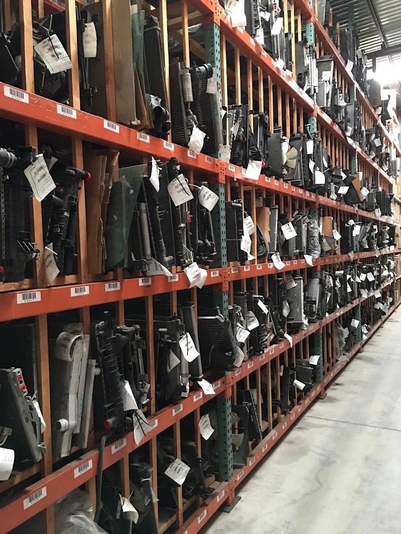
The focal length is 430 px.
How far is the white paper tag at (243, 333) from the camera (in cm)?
262.1
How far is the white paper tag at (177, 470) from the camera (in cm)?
208.6
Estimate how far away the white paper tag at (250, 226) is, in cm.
283.8
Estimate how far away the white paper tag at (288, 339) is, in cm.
344.1
